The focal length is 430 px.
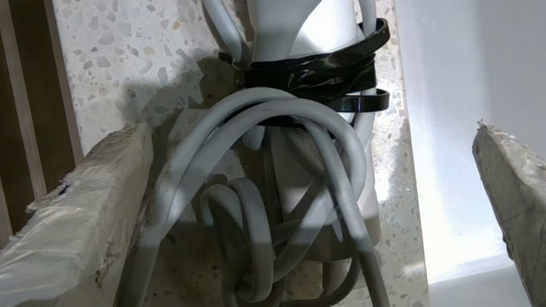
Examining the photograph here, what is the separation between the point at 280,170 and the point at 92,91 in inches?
3.04

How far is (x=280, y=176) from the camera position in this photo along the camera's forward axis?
0.146 m

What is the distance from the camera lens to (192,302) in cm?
17.1

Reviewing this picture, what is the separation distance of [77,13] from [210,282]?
4.47 inches

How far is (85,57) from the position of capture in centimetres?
16.0

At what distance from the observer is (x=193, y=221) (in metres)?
0.166

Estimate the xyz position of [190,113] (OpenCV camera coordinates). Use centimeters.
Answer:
(-3.2, -1.5, 16.6)

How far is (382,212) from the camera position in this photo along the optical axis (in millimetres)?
174

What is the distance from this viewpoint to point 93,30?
160mm

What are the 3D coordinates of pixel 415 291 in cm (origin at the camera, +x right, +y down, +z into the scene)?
(6.0, 5.8, 17.8)

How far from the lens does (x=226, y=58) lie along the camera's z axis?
16.5cm

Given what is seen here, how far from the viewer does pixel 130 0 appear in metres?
0.161

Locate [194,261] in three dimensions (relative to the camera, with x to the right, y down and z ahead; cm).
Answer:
(-3.1, 4.3, 16.9)

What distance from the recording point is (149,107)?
0.165 m
